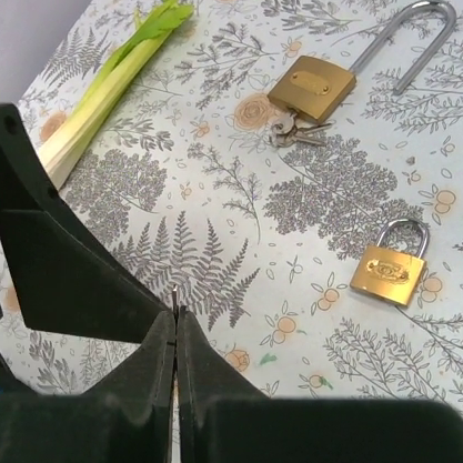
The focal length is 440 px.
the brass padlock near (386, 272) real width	1.4 inches
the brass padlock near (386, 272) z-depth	10.7 inches
